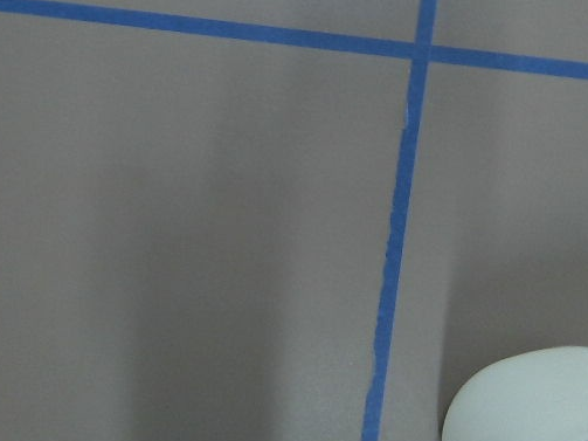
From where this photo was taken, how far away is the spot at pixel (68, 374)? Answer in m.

0.341 meters

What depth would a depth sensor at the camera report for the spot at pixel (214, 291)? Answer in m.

0.333 meters

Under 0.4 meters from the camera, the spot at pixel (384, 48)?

yes

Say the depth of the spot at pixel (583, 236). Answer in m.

0.320 meters

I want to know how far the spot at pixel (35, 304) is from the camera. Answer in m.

0.340 meters

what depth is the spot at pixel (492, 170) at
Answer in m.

0.321 meters

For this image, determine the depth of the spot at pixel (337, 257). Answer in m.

0.328 meters

